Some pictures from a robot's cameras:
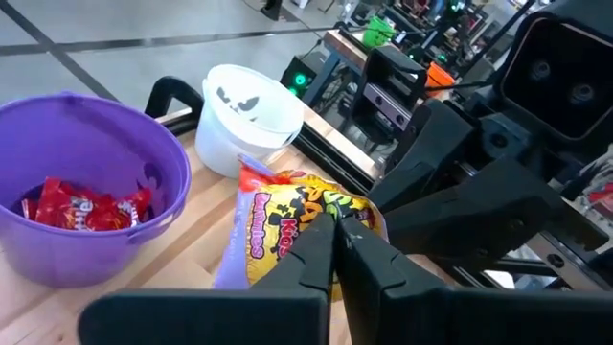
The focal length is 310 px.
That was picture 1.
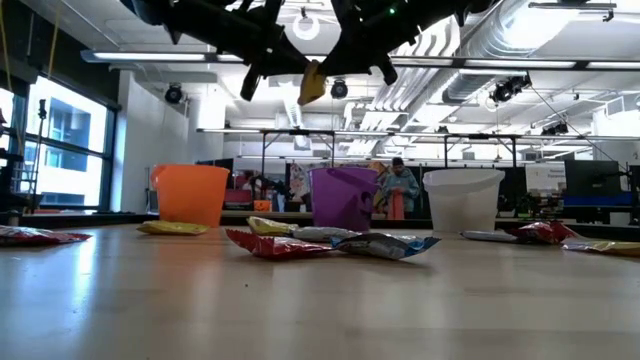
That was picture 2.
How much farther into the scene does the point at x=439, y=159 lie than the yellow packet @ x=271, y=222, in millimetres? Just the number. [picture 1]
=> 29
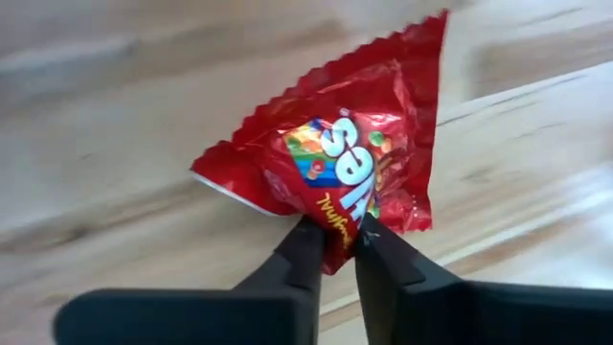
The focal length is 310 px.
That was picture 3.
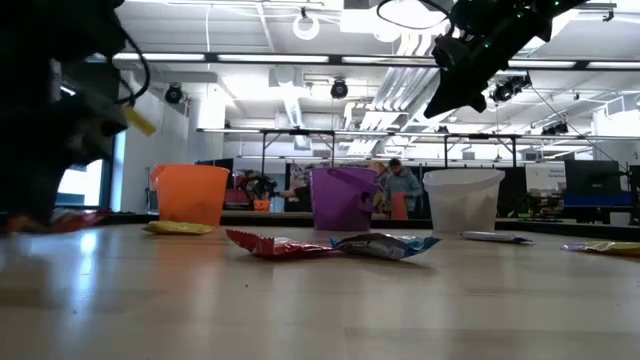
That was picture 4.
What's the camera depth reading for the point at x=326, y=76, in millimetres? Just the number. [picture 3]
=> 89
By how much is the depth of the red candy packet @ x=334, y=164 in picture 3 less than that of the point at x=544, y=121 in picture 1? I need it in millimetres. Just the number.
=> 59
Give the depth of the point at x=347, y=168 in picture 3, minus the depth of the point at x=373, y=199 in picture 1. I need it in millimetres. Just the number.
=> -43
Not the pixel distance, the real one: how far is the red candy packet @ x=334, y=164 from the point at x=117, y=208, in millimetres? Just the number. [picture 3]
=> 70
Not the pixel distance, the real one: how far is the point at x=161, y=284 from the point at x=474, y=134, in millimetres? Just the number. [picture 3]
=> 138
